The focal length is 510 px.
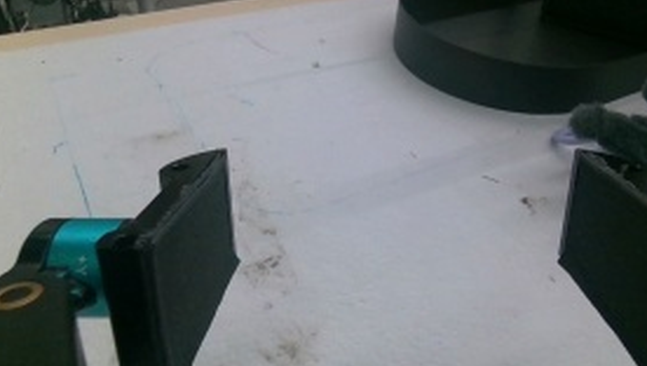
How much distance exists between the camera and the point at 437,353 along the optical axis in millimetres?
165

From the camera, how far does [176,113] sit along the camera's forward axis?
27.0 cm

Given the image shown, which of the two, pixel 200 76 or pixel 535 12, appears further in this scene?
pixel 535 12

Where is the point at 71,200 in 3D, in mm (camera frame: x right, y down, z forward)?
(-104, 7, 216)

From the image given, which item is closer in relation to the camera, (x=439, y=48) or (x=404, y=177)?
(x=404, y=177)

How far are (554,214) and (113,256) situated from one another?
19.6 centimetres

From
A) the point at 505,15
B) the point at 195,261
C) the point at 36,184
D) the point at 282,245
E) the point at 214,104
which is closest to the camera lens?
the point at 195,261

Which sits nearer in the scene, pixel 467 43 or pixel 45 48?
pixel 45 48

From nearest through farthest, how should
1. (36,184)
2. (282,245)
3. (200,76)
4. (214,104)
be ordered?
(282,245), (36,184), (214,104), (200,76)

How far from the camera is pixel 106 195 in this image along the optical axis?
22.0 centimetres

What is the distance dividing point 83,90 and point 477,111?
0.218 meters

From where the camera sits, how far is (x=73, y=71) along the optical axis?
0.301 metres

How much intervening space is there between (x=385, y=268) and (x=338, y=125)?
0.098 m

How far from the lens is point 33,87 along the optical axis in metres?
0.285

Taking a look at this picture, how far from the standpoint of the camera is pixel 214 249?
0.305 ft

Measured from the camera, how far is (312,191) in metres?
0.226

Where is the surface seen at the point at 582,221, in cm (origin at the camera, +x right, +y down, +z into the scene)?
(5.0, 0.7, 9.5)

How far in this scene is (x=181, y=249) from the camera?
0.080 m

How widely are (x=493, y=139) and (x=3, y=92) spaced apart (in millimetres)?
263

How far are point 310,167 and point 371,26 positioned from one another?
0.558 ft

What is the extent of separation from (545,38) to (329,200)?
0.247m

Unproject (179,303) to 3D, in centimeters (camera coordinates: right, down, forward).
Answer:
(-2.2, 1.8, 7.9)

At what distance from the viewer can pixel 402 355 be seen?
0.540ft
